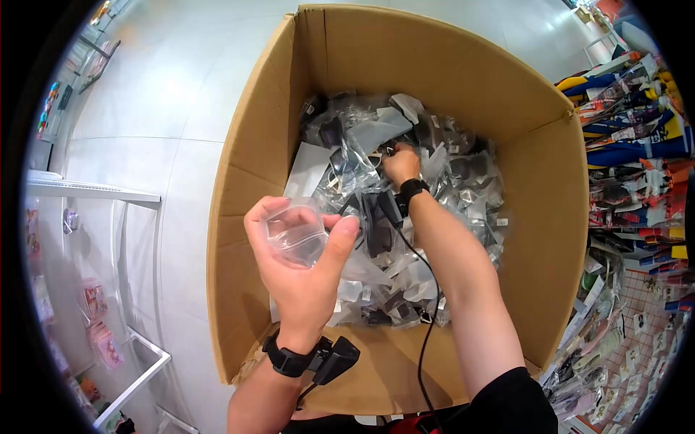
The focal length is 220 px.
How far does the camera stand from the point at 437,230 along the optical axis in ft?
1.001

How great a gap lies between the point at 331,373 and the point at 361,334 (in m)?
0.328

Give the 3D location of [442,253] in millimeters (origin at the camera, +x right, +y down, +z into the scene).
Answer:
(105, 45, 289)

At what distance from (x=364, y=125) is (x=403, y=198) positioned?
19.8cm

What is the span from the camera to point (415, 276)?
519 mm

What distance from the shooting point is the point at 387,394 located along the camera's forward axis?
0.295m

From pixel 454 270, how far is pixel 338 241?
173 millimetres

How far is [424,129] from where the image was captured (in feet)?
1.659

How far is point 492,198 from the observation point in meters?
0.583

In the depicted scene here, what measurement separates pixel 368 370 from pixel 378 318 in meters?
0.258

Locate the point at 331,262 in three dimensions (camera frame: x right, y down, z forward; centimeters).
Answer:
(-2.6, 3.2, 16.8)

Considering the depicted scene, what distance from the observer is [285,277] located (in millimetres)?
174

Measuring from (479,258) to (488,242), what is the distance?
37.4cm

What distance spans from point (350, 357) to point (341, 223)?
0.475 feet

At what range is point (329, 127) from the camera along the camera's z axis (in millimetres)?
468

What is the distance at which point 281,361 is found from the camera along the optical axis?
0.177 metres

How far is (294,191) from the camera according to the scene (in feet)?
1.554

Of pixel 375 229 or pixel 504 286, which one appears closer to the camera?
pixel 375 229

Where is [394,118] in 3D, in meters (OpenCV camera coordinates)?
(0.067, -0.234, 0.473)
